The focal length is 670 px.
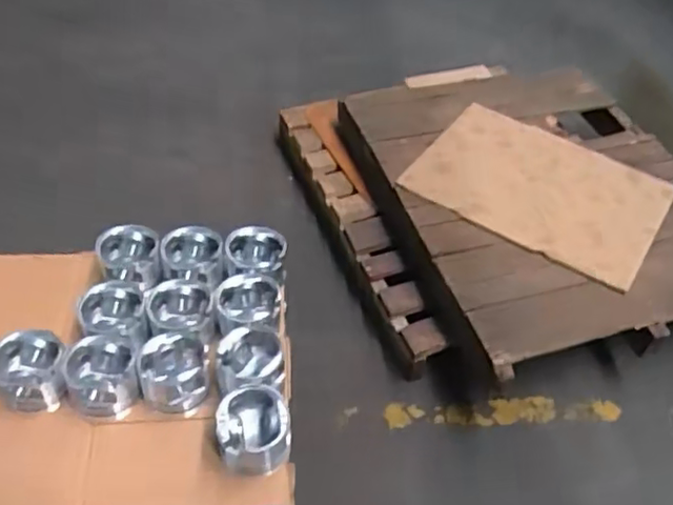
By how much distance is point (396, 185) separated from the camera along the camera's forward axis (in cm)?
177.8

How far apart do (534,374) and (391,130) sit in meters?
0.808

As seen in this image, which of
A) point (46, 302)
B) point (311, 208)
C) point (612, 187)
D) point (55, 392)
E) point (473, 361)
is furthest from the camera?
point (311, 208)

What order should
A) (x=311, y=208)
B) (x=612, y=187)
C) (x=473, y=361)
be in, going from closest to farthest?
(x=473, y=361), (x=612, y=187), (x=311, y=208)

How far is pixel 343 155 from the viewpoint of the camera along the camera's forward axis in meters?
2.024

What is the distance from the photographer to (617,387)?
1.631 meters

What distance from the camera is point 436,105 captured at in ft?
6.630

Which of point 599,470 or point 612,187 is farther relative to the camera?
point 612,187

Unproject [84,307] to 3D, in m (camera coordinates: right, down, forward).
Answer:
(-0.449, 0.098, 1.198)

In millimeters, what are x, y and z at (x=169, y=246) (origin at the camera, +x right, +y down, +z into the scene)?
(-322, -11, 1296)

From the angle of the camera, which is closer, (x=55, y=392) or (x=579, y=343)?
(x=55, y=392)

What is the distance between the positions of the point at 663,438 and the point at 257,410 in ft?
3.588

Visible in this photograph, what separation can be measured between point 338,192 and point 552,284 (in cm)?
68.3

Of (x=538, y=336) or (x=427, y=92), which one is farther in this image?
(x=427, y=92)

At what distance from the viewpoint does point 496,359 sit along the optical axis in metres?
1.401

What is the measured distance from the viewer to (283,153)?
7.003 feet

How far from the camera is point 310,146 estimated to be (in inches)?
80.93

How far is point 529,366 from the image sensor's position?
5.389ft

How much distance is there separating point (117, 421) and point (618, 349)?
1.171 metres

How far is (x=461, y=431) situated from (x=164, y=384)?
76.5 centimetres

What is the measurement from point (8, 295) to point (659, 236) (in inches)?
61.23

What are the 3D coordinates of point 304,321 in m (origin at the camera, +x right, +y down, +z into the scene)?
(-0.085, 0.182, 1.772)

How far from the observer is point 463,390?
1537 millimetres
